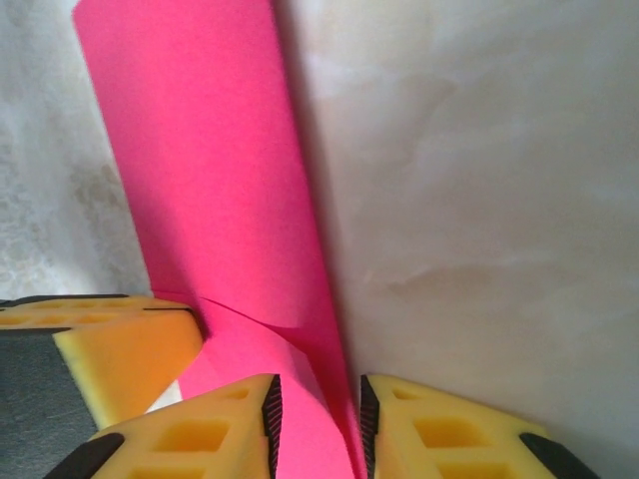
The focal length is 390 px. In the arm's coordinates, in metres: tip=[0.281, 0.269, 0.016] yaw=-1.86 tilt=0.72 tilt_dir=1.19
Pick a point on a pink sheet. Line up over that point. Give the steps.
Pink sheet: at (187, 74)
Going straight down, the gripper lands at: (335, 381)
Offset right in the picture: about -0.047 m
Offset up in the picture: about 0.071 m
Picture right, in the arm's axes = (cos(yaw), sin(yaw)) = (cos(-1.86), sin(-1.86)) = (-0.285, -0.958)
Picture up, in the arm's axes = (-sin(yaw), cos(yaw)) = (0.958, -0.285)
Move = offset right * picture right + offset up * picture up = -0.047 * (-0.285, -0.958) + 0.071 * (0.958, -0.285) = (0.081, 0.025) m
Goal = tip + move = (0.281, 0.269) + (0.081, 0.025) = (0.362, 0.294) m
Length of the move = sqrt(0.081^2 + 0.025^2) = 0.085 m
Lined up to begin with (within 0.02 m)? 0.085 >= 0.02, so no
